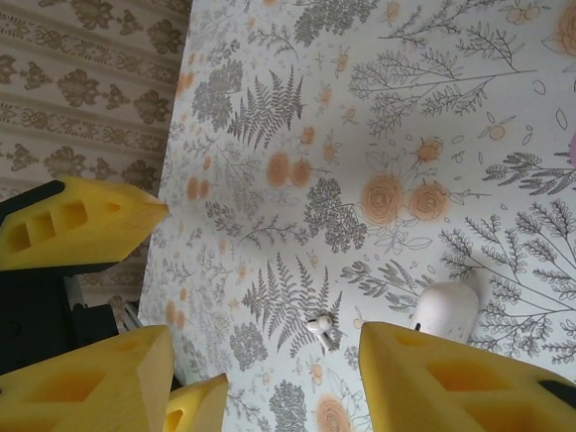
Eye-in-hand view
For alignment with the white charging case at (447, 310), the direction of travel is right.
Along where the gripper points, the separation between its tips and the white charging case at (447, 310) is 11 cm.
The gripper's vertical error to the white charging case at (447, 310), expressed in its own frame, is 9 cm down.
